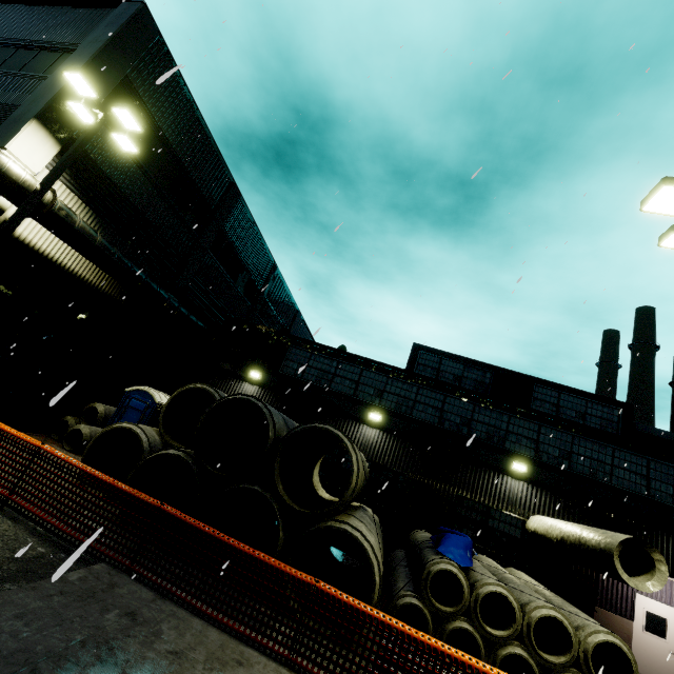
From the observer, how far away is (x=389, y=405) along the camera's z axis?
15117mm

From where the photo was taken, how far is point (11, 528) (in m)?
5.92

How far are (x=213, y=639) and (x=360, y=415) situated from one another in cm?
1054

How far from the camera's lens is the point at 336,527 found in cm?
701

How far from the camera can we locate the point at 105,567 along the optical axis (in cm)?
559

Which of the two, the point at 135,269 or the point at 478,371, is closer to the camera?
the point at 135,269

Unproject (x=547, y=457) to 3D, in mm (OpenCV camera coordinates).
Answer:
(8426, 4836, 13516)

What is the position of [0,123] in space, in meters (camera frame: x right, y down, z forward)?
(-10.57, -6.70, 10.59)

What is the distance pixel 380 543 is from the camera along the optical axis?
8.61 m

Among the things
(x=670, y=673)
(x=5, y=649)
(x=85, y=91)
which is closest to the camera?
(x=5, y=649)

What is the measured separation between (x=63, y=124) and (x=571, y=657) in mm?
19429

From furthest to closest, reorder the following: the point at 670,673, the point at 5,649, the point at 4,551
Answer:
the point at 670,673 > the point at 4,551 > the point at 5,649

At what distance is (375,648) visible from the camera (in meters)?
6.75

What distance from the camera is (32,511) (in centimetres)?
623

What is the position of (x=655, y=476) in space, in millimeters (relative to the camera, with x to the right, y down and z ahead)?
(12097, 5299, 12797)

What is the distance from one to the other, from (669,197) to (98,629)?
1166 centimetres

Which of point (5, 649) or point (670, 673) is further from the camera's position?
point (670, 673)

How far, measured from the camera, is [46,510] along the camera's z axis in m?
6.25

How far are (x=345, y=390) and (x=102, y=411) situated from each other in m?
9.93

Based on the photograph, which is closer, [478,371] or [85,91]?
[85,91]

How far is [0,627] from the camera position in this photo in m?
3.69

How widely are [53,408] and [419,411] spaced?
14868mm

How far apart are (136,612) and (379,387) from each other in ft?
38.9
